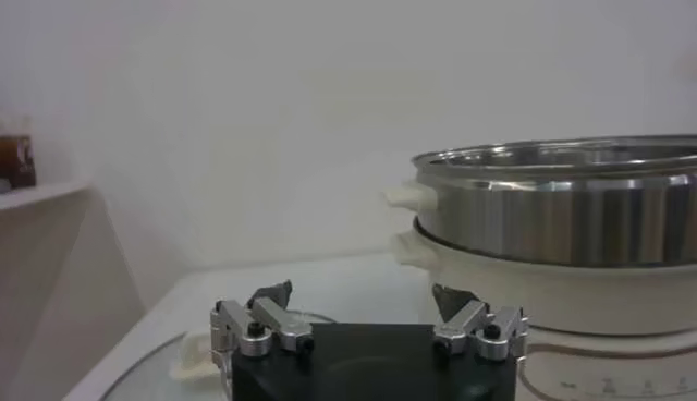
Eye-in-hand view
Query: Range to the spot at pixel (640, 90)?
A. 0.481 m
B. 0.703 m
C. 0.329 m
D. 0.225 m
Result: B
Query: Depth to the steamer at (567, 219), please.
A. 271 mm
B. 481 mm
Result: A
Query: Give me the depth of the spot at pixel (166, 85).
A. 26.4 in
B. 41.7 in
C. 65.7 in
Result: A
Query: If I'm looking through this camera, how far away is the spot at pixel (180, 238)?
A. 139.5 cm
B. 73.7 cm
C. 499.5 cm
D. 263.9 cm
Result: B
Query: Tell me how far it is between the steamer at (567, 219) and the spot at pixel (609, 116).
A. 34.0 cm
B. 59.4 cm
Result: B
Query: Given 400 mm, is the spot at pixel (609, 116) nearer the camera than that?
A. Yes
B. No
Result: B
